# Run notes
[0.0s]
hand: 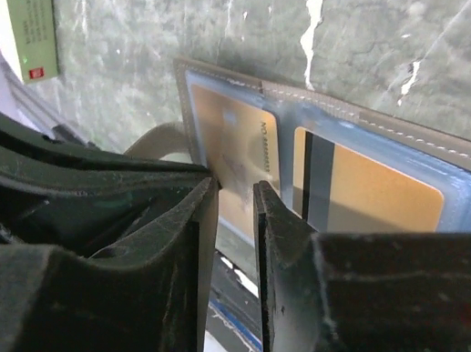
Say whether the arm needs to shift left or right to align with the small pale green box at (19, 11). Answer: left
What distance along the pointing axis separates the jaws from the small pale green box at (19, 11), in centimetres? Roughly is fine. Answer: 16 cm
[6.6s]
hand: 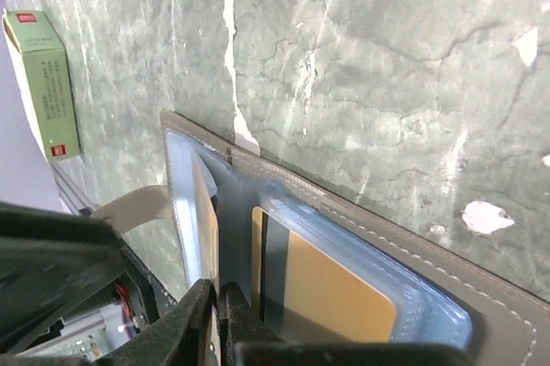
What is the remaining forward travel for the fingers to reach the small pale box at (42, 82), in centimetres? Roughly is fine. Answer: 21 cm
